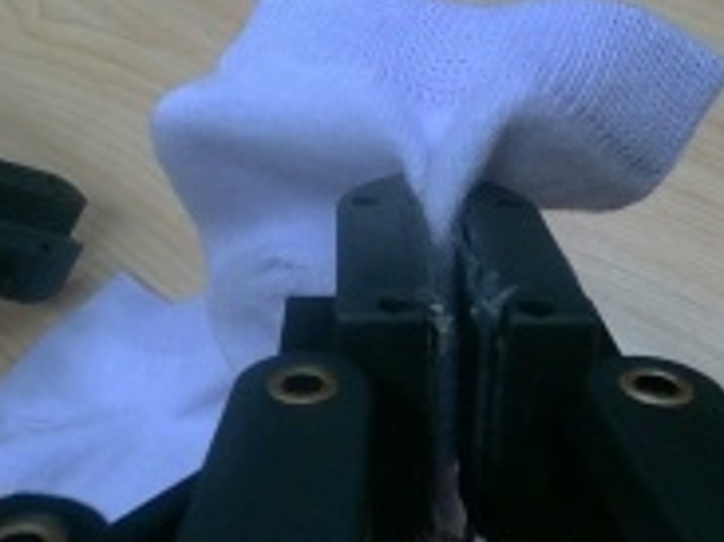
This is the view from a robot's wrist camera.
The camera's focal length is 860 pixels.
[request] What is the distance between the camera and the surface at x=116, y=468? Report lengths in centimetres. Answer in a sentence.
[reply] From where the picture was taken, the surface at x=116, y=468 is about 23 centimetres away.
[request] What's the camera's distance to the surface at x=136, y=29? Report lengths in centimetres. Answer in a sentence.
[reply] In this image, the depth of the surface at x=136, y=29 is roughly 35 centimetres.
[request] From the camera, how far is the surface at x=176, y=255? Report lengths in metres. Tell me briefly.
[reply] The surface at x=176, y=255 sits 0.28 metres from the camera.
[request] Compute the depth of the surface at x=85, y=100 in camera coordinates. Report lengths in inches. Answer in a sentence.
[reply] Looking through the camera, the surface at x=85, y=100 is about 13 inches away.
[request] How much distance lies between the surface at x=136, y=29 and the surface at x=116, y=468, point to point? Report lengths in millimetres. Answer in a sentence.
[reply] The actual distance between the surface at x=136, y=29 and the surface at x=116, y=468 is close to 194 millimetres.
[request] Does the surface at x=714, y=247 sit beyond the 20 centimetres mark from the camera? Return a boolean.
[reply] True
